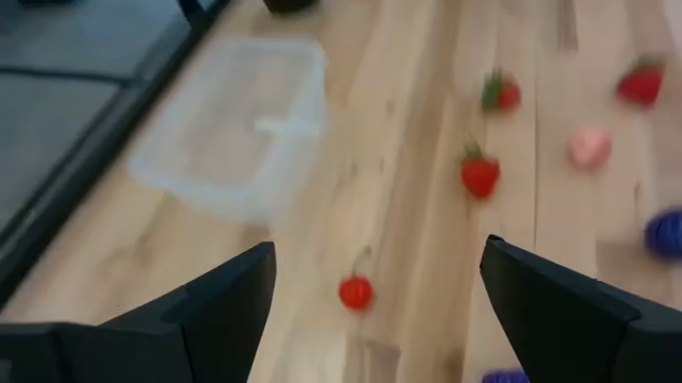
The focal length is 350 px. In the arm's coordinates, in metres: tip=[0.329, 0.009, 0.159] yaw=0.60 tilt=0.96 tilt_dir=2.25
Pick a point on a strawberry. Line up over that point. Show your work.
Strawberry: at (480, 171)
Where the gripper would land: (388, 354)
Error right in the picture ≈ 0.087 m
Error up in the picture ≈ 0.132 m
Picture right, in the arm's axes = (cos(yaw), sin(yaw)) = (cos(0.60), sin(0.60)) = (0.825, 0.565)
Picture up, in the arm's axes = (-sin(yaw), cos(yaw)) = (-0.565, 0.825)
Move = error right · picture right + error up · picture up = 0.087 · (0.825, 0.565) + 0.132 · (-0.565, 0.825) = (-0.003, 0.158) m
New position = tip + move = (0.329, 0.009) + (-0.003, 0.158) = (0.326, 0.167) m
Distance to move = √((-0.003)² + 0.158²) = 0.158 m
Already lined up (within 0.02 m)? 0.158 ≥ 0.02, so no
